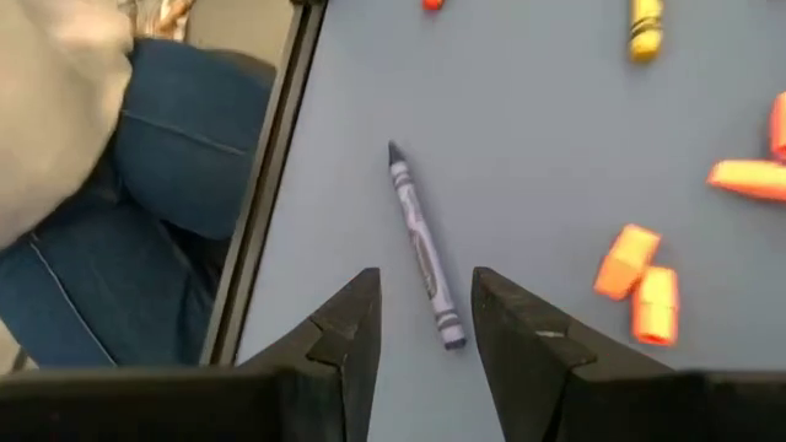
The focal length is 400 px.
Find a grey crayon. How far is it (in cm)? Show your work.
Position in the image: (424, 249)
Endpoints: (388, 143), (457, 348)
Size in pixels = √((457 - 388)² + (348 - 143)²) = 216 px
Real size ≈ 9.3 cm
Depth = focal length · real size / size in pixels = 400 · 9.3 / 216 = 17.2 cm
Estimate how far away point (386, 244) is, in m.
0.175
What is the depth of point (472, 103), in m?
0.175
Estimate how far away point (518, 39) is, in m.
0.174
